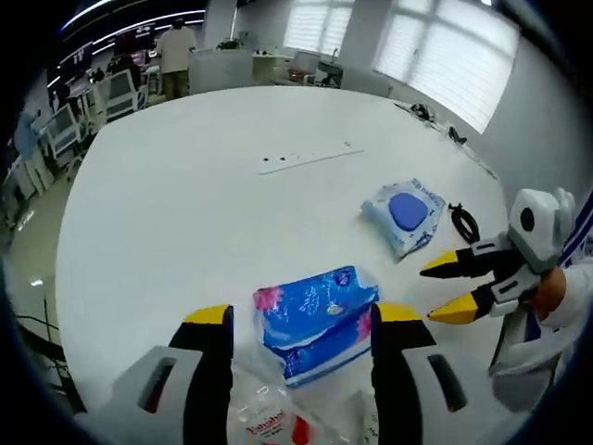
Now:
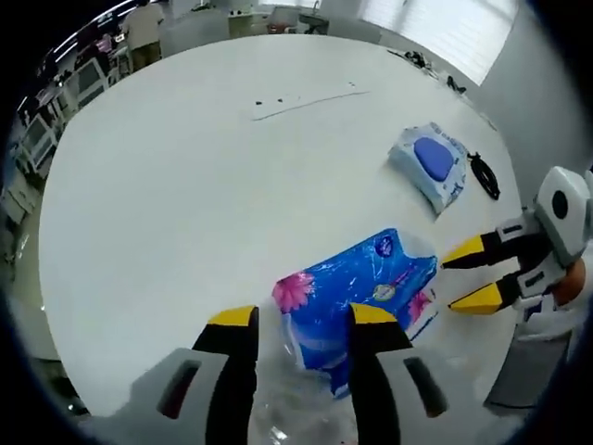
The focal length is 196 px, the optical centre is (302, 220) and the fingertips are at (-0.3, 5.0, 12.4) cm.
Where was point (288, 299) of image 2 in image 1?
[263, 302]
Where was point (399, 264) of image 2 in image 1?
[353, 292]
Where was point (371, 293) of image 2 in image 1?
[325, 309]
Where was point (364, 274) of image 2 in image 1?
[322, 296]
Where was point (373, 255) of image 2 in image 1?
[332, 283]
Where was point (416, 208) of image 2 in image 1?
[379, 252]
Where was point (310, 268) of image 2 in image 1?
[282, 285]
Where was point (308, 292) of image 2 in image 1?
[279, 301]
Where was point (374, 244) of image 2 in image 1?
[334, 275]
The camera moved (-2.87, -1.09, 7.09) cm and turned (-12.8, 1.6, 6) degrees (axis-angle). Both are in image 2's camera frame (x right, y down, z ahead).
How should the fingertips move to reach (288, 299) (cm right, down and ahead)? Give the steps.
In image 1: (263, 302)
Lens distortion: too large to triangulate
Estimated depth ≈ 13.0 cm
Right of the camera ≈ -0.9 cm
Down from the camera ≈ 5.6 cm
Offset = (right, down, depth) - fingertips = (-0.9, 5.6, 13.0) - (-0.3, 5.0, 12.4) = (-0.6, 0.6, 0.6) cm
Between the fingers? maybe
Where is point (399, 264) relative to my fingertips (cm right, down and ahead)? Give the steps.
In image 1: (353, 292)
Lens distortion: too large to triangulate
Estimated depth ≈ 15.6 cm
Right of the camera ≈ 8.7 cm
Down from the camera ≈ 3.9 cm
Offset = (right, down, depth) - fingertips = (8.7, 3.9, 15.6) - (-0.3, 5.0, 12.4) = (9.0, -1.1, 3.2) cm
Between the fingers? no
